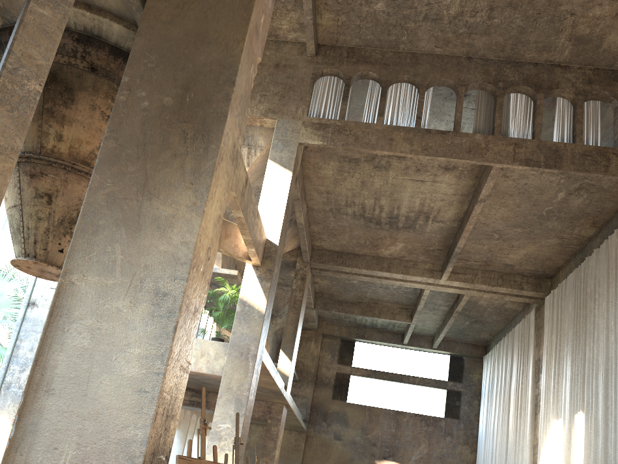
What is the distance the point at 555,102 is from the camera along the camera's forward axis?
1806 centimetres

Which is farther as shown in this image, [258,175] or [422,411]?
[422,411]

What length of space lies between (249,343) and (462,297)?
11.8m

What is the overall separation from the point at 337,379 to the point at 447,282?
33.5 ft

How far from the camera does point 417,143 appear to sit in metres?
13.2

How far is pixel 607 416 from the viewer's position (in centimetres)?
1282

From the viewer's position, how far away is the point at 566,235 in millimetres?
16395

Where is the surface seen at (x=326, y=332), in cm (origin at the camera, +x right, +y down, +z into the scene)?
(88, 501, 2822)

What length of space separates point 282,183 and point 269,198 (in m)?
0.47

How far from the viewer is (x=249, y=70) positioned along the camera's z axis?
5.91m

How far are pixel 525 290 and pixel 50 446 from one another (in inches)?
691

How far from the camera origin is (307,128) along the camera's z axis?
13525mm

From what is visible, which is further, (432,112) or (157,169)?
(432,112)

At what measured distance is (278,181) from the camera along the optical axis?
12974 millimetres

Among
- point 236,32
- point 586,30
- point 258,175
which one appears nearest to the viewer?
point 236,32

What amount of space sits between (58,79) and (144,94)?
2673mm

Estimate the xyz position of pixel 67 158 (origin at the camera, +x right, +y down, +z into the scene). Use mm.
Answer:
(-3138, -949, 7571)

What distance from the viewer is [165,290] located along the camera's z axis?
15.3 feet

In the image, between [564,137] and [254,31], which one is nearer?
[254,31]

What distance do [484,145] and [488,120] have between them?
3.20ft

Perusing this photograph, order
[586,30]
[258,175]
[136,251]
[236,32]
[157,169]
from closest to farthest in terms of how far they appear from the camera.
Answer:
[136,251] → [157,169] → [236,32] → [586,30] → [258,175]

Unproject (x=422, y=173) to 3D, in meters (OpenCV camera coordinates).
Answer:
(2.86, -1.45, 14.73)

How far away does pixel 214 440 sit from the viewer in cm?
1063
